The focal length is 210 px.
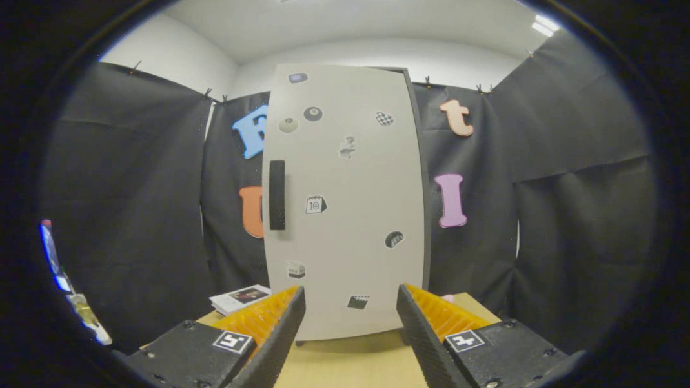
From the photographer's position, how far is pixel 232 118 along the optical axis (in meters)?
1.17

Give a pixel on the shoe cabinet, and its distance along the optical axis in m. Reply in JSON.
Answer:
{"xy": [346, 203], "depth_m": 0.446}

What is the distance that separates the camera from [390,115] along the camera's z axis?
1.612ft

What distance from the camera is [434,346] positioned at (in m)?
0.06

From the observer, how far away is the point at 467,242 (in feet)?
3.02

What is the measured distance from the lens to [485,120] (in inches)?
36.99

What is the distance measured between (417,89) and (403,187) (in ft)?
3.18

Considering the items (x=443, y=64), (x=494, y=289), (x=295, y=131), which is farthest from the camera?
(x=443, y=64)

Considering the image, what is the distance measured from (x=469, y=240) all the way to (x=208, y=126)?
1773 mm

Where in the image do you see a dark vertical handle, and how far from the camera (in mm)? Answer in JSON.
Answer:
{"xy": [277, 194], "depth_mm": 391}

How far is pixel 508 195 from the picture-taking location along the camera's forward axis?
87.1cm

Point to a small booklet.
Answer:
(241, 298)

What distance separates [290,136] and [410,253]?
1.356 ft

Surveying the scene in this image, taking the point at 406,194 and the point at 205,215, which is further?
the point at 205,215

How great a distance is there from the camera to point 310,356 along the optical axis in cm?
42.5

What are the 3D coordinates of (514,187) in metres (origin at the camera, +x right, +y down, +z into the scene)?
(0.910, -0.057, 0.835)

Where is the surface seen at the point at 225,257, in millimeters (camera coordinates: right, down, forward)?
(-713, 422, 1033)

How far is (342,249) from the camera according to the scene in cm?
43.3

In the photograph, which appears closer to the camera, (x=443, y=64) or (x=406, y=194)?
(x=406, y=194)

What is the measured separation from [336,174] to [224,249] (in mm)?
988
